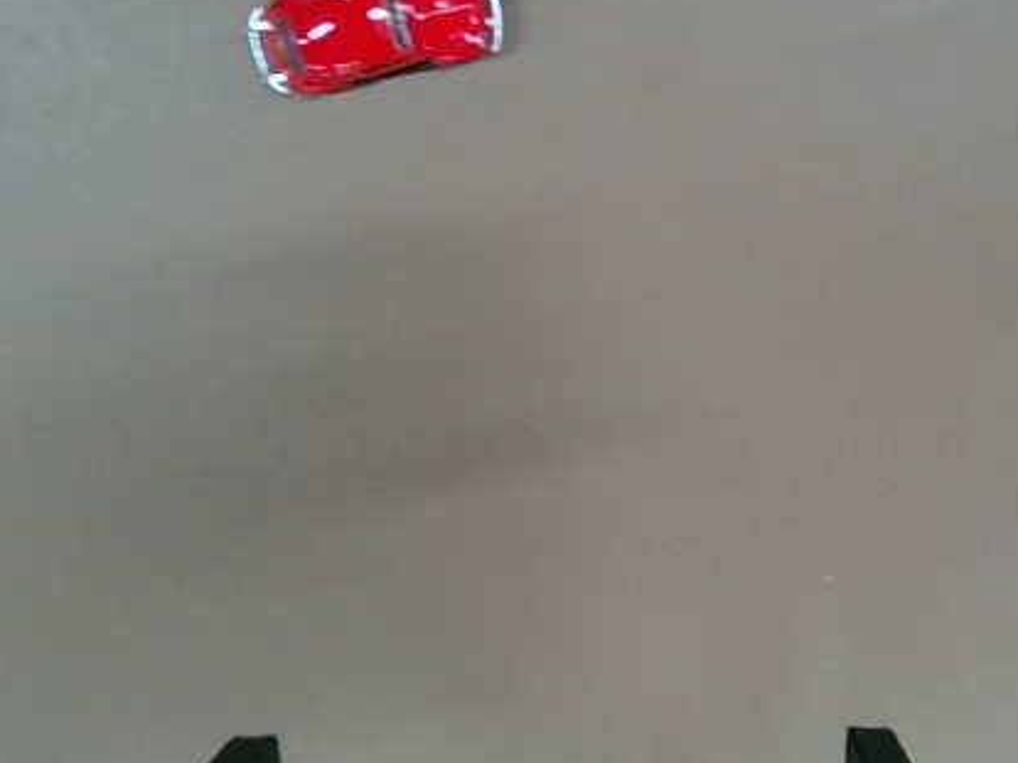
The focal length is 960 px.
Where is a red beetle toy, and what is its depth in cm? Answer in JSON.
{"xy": [377, 20], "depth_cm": 43.2}
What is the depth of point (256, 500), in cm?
54.8
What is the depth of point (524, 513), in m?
0.551
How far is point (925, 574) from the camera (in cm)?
56.5
